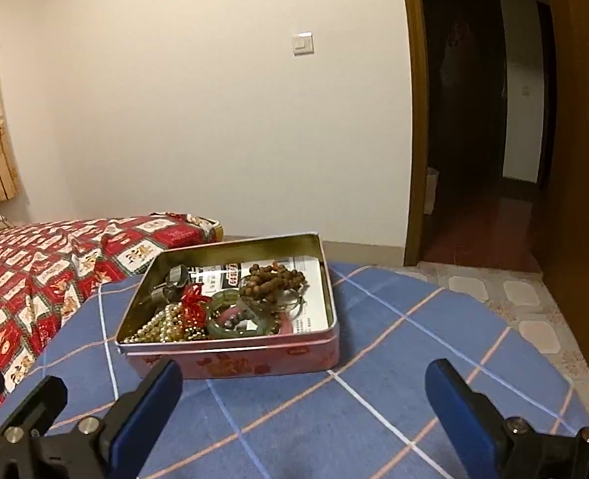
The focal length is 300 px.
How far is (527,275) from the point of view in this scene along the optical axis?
4.044 feet

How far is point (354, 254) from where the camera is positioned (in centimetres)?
149.0

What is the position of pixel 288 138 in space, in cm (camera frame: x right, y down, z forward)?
(-3.0, -45.6, 130.9)

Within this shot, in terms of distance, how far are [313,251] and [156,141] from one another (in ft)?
4.863

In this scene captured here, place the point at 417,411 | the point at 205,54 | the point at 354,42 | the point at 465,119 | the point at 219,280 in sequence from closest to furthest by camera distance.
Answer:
the point at 417,411, the point at 219,280, the point at 354,42, the point at 205,54, the point at 465,119

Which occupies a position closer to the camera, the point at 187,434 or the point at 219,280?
the point at 187,434

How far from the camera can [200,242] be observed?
578mm

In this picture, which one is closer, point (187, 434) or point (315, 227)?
point (187, 434)

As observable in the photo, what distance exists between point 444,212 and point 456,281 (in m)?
0.884

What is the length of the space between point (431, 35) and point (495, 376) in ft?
9.528

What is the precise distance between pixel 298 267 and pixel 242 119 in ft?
3.805

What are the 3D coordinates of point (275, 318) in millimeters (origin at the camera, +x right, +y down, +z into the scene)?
(-18, 72, 272)

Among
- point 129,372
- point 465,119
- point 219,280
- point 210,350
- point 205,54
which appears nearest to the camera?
point 210,350

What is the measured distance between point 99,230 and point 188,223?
0.255 metres

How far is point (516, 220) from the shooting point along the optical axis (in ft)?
6.012

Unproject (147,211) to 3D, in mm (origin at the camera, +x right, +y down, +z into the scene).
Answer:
(-912, -195, 1726)

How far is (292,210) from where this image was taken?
1.472 m

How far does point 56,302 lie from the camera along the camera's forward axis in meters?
0.348

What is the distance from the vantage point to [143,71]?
51.44 inches

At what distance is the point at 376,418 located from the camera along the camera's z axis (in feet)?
0.614

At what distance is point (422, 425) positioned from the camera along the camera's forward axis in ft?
0.565

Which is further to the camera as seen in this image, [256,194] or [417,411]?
[256,194]

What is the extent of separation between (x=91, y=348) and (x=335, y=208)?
1242 mm
